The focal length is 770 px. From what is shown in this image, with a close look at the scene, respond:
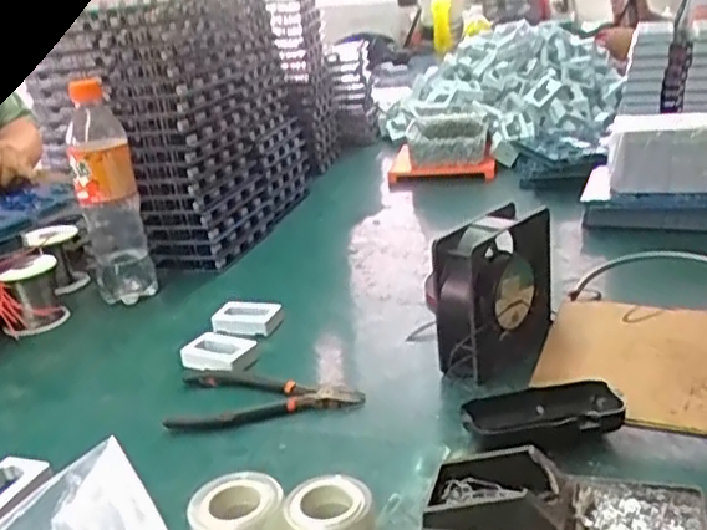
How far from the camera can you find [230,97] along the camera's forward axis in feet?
3.242

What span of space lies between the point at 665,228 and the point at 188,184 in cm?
56.4

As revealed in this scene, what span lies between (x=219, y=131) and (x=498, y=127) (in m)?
0.520

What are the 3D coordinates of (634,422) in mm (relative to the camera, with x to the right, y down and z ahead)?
(203, 114, 554)

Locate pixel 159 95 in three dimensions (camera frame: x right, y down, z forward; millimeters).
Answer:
(-220, -193, 885)

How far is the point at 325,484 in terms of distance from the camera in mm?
428

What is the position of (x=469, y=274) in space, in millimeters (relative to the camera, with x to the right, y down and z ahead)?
(91, 7, 604)

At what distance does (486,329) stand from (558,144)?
2.039 feet

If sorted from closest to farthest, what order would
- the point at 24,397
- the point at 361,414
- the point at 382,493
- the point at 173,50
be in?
the point at 382,493 → the point at 361,414 → the point at 24,397 → the point at 173,50

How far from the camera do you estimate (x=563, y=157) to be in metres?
1.108

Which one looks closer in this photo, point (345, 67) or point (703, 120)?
point (703, 120)

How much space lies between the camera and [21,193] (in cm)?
128.3

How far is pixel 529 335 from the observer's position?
679 mm

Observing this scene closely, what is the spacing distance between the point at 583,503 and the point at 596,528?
0.074ft

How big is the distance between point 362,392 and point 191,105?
436mm

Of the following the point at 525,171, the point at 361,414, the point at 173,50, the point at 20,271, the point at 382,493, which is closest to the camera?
the point at 382,493

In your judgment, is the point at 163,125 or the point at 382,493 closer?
the point at 382,493

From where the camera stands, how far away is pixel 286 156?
1147 millimetres

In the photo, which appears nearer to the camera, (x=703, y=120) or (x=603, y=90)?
(x=703, y=120)

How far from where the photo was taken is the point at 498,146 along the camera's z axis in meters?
1.263

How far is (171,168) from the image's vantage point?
90.4cm

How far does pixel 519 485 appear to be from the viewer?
0.477m

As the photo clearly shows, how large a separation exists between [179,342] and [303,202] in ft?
1.606
